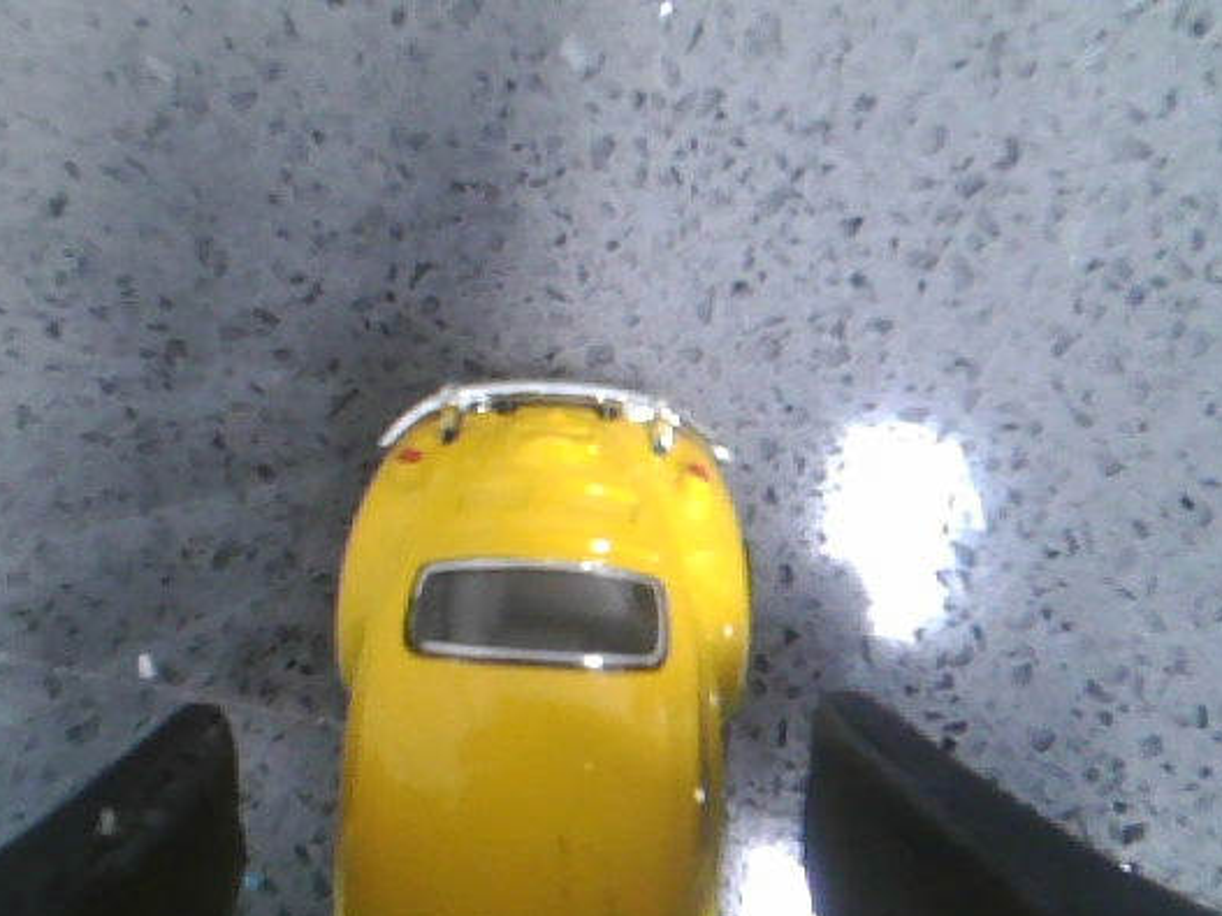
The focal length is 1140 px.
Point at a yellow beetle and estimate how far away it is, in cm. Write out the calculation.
Location: (543, 613)
Opposite edges: (345, 743), (723, 760)
Apparent size = √((723 - 345)² + (760 - 743)²) = 378 px
Real size ≈ 3.8 cm
Distance from the camera = focal length × real size / apparent size = 1140 × 3.8 / 378 = 11.5 cm
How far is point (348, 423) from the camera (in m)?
0.15
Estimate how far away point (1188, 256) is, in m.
0.14
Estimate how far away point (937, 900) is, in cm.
8.5
